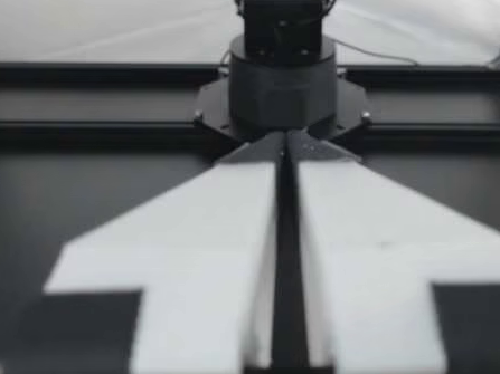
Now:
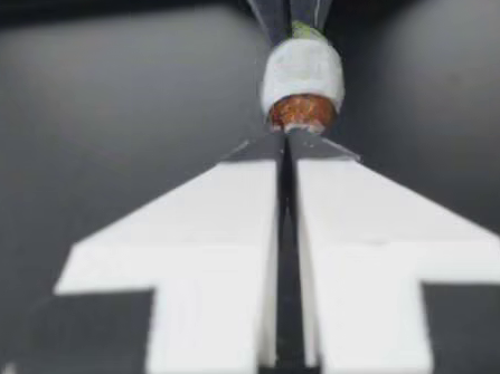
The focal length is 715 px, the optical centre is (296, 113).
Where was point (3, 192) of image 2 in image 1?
[7, 273]
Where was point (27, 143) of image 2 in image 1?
[28, 239]
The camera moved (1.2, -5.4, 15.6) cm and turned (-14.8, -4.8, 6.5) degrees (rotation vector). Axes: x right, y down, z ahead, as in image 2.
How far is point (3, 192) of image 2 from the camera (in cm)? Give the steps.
Same point in image 1: (7, 273)
Lens distortion: small
With the camera's turn undone = (7, 273) rotated by (14.8, 4.8, -6.5) degrees = (90, 111)
Shift in x = 90 − 3 = 87 px
Pixels from centre = 90 − 296 = -206 px
Depth = (focal length × move right − pixels from centre × move ahead) ÷ shift = (715 × 1.2 − (-206) × 15.6) ÷ 87 = (858 − (-3213.6)) ÷ 87 = 4071.6 ÷ 87 = 46.8 cm
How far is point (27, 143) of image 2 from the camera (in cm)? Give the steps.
Same point in image 1: (28, 239)
Lens distortion: small
With the camera's turn undone = (28, 239) rotated by (14.8, 4.8, -6.5) degrees = (103, 77)
Shift in x = 103 − 27 = 76 px
Pixels from centre = 103 − 296 = -193 px
Depth = (focal length × move right − pixels from centre × move ahead) ÷ shift = (715 × 1.2 − (-193) × 15.6) ÷ 76 = (858 − (-3010.8)) ÷ 76 = 3868.8 ÷ 76 = 50.9 cm
